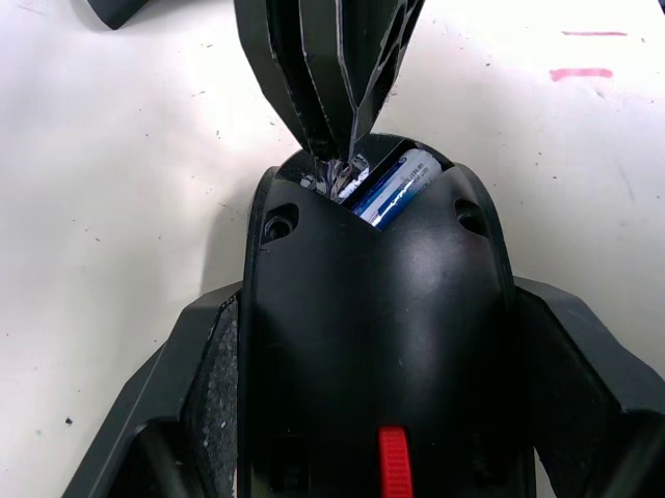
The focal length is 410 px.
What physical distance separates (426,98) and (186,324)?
0.106m

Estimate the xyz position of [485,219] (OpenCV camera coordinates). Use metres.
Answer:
(0.034, -0.007, 0.090)

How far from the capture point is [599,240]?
10.9 centimetres

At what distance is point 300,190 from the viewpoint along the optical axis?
3.62 inches

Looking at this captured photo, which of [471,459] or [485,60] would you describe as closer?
[471,459]

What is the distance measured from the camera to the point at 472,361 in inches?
3.00

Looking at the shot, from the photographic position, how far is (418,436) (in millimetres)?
70

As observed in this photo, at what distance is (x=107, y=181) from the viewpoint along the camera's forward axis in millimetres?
121

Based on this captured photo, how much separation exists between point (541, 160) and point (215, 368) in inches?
4.31

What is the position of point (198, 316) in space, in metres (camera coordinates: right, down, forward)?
(-0.023, 0.012, 0.071)

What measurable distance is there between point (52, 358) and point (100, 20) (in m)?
0.129

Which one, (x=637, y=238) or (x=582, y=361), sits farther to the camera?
(x=637, y=238)

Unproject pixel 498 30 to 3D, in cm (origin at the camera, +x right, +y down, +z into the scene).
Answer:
(6.1, -8.0, 14.8)

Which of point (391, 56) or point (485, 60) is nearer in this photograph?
point (391, 56)

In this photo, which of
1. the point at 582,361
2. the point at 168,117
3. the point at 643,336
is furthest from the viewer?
the point at 168,117

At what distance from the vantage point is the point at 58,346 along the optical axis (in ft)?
0.325

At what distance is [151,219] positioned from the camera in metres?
0.115

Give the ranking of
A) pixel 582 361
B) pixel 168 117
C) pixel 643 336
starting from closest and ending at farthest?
1. pixel 582 361
2. pixel 643 336
3. pixel 168 117

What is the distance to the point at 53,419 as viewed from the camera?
9.1cm

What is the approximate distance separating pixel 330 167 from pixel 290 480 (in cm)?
6.4

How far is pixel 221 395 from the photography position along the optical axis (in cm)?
6.6

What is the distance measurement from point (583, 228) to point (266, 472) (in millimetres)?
100

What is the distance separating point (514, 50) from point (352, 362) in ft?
0.424
